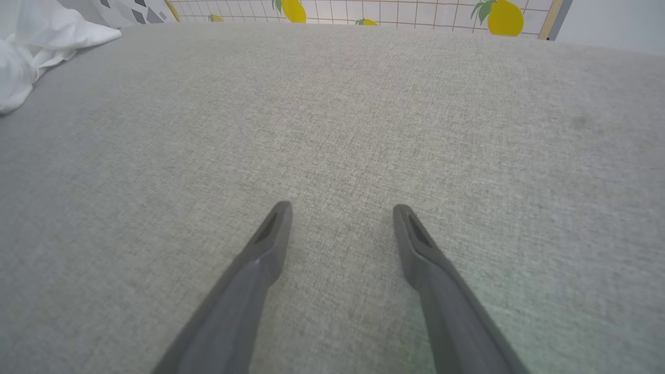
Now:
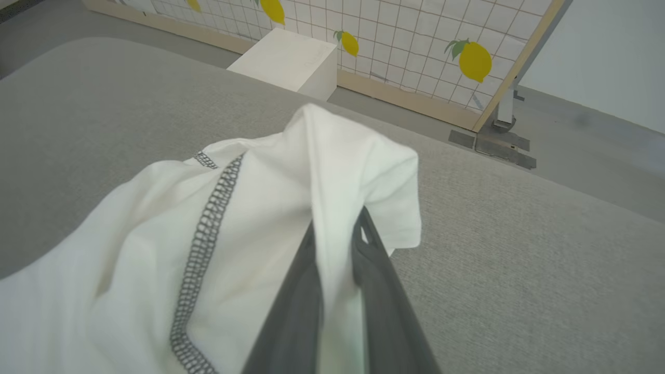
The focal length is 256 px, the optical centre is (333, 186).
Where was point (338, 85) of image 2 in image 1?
hidden
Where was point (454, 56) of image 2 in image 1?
[482, 19]
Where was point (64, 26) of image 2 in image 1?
hidden
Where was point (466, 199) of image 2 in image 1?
[550, 47]
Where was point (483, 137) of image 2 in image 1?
hidden
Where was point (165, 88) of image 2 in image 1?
[206, 25]
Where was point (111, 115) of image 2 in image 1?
[155, 46]
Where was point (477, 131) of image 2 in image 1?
hidden
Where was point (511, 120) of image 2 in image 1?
hidden
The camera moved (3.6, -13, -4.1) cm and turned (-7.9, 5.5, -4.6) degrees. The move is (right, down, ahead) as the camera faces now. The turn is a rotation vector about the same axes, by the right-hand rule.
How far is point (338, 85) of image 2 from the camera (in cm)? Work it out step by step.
Match in image 1: hidden, so can't triangulate
Depth ~ 80.6 cm
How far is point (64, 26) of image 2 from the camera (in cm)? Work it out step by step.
Match in image 1: hidden, so can't triangulate
Depth ~ 102.5 cm
